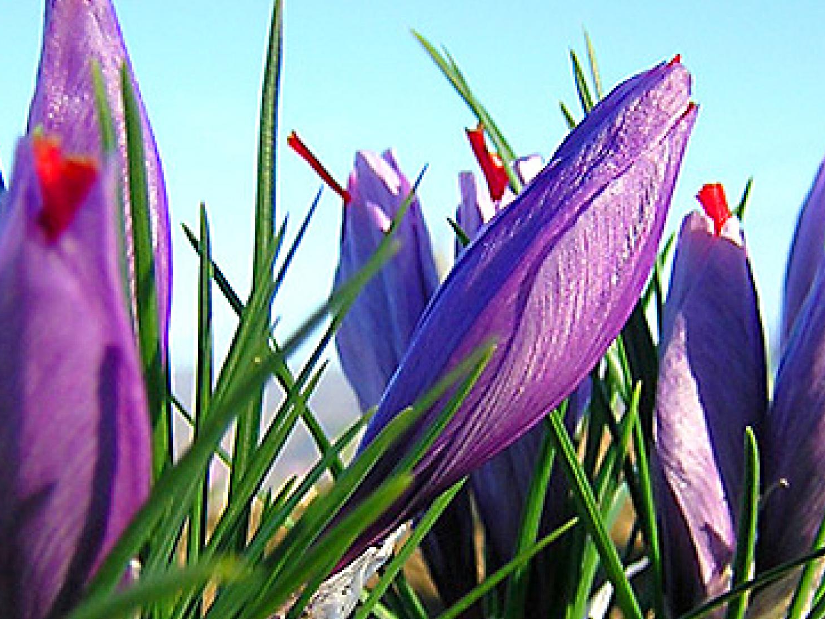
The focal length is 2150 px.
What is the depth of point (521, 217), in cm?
17.3
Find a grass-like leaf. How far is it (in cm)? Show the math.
Position in the image: (146, 280)
Edges: (126, 69), (163, 470)
Apparent size = sqrt((163 - 126)^2 + (470 - 69)^2) = 403 px
Physical size ≈ 3.1 cm
Distance = focal length * physical size / apparent size = 2150 * 3.1 / 403 = 16.5 cm
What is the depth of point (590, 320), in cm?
17.3
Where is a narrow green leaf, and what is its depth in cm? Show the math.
Position in the image: (201, 381)
Edges: (191, 559), (204, 204)
Apparent size = sqrt((204 - 191)^2 + (559 - 204)^2) = 355 px
Physical size ≈ 3.0 cm
Distance = focal length * physical size / apparent size = 2150 * 3.0 / 355 = 18.2 cm
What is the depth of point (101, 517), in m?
0.149
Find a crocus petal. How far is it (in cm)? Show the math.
Position in the image: (543, 284)
Edges: (352, 553), (688, 74)
Apparent size = sqrt((688 - 352)^2 + (553 - 74)^2) = 585 px
Physical size ≈ 4.7 cm
Distance = focal length * physical size / apparent size = 2150 * 4.7 / 585 = 17.3 cm
